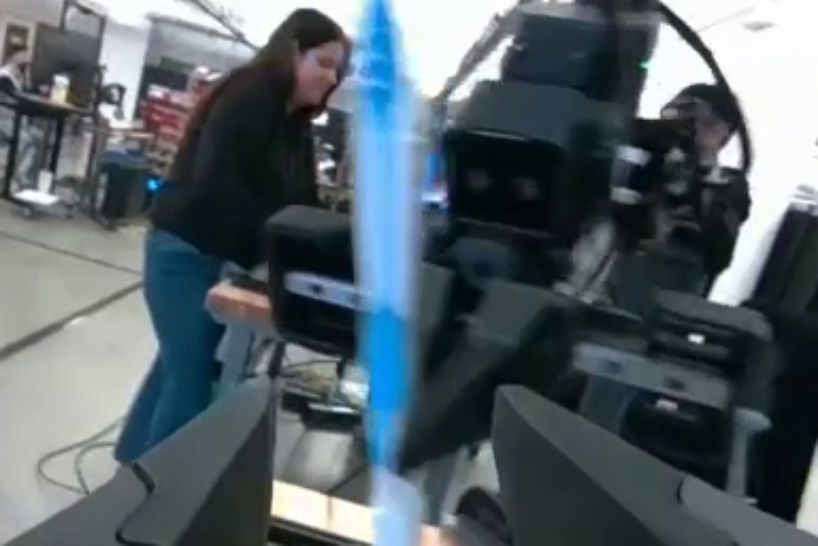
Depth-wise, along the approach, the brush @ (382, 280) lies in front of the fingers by 6.4cm.
